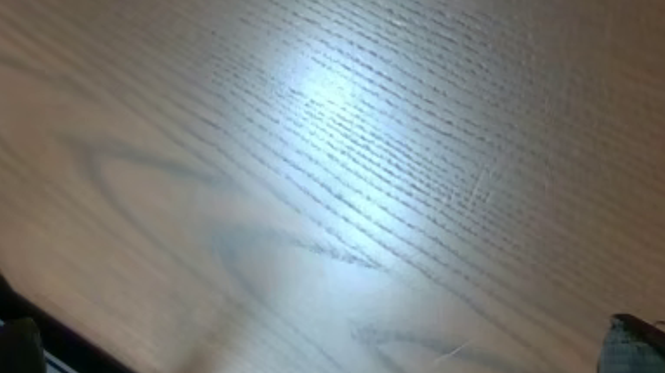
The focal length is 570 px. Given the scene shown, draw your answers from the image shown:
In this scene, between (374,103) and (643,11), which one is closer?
(643,11)

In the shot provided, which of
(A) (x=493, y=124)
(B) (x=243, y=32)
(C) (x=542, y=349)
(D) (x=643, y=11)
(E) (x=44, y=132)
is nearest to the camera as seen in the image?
(D) (x=643, y=11)

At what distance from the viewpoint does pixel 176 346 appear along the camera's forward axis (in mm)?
378

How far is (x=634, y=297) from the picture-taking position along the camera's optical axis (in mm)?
244

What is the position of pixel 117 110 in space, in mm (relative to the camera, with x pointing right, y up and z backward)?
(-116, 41, -297)

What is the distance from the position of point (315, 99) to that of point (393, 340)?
0.452 feet

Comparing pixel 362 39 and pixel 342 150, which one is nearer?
pixel 362 39

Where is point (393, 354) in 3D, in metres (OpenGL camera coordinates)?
(0.032, -0.090, -0.310)

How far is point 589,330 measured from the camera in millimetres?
259

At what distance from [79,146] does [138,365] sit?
173mm

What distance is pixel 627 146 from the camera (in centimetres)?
21.5

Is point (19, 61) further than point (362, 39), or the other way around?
point (19, 61)

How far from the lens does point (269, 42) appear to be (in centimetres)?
24.7

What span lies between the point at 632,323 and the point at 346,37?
0.17m

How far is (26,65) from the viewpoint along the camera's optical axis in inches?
12.02

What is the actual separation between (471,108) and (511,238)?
2.46 inches

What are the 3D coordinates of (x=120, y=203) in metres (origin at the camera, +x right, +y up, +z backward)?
(-0.126, -0.010, -0.331)

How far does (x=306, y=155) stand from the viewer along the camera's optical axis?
10.57 inches

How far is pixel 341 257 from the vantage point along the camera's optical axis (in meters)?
0.29

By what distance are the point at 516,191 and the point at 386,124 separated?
62 mm

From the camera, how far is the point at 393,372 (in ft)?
1.04

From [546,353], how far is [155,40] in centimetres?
24.0

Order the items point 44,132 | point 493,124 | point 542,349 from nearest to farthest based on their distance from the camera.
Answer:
point 493,124
point 542,349
point 44,132
